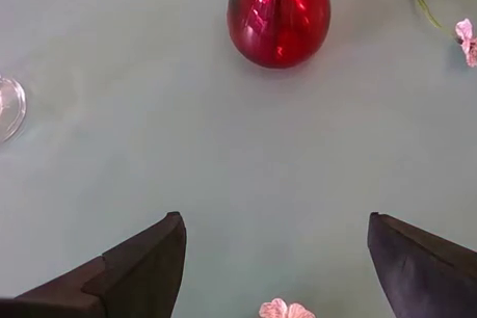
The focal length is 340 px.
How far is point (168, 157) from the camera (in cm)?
22.7
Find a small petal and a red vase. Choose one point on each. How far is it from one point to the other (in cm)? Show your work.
Small petal: at (300, 316), depth ≈ 19.5 cm
Red vase: at (277, 5), depth ≈ 19.9 cm
Offset across the image ≈ 18.3 cm
Depth offset = 19.9 − 19.5 = 0.4 cm
Total distance = √(offset across the image² + depth offset²) = √(18.3² + 0.4²) = 18.3 cm
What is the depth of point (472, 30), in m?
0.244
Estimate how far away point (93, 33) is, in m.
0.254
